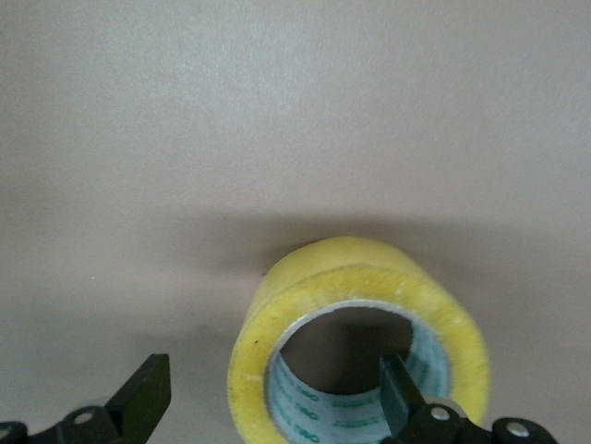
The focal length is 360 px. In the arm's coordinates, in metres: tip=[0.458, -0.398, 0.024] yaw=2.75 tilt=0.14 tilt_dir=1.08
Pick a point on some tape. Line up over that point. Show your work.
Tape: pixel (331, 275)
Where the gripper would land: (275, 361)
Error right in the picture ≈ 0.023 m
Error up in the picture ≈ 0.049 m
Picture right, in the arm's axes = (cos(yaw), sin(yaw)) = (cos(2.75), sin(2.75)) = (-0.924, 0.382)
Picture up, in the arm's axes = (-sin(yaw), cos(yaw)) = (-0.382, -0.924)
Move = error right × picture right + error up × picture up = 0.023 × (-0.924, 0.382) + 0.049 × (-0.382, -0.924) = (-0.040, -0.036) m
Target = tip + move = (0.458, -0.398) + (-0.040, -0.036) = (0.418, -0.434) m
Length of the move = √((-0.040)² + (-0.036)²) = 0.054 m
Lined up before the move (within 0.02 m)? 0.054 ≥ 0.02, so no
